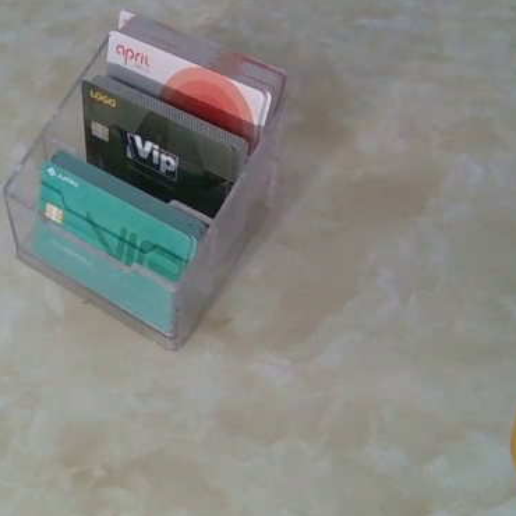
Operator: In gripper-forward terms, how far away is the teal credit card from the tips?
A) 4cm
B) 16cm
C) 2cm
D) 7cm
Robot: B)
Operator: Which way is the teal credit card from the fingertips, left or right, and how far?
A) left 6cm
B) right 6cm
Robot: A)
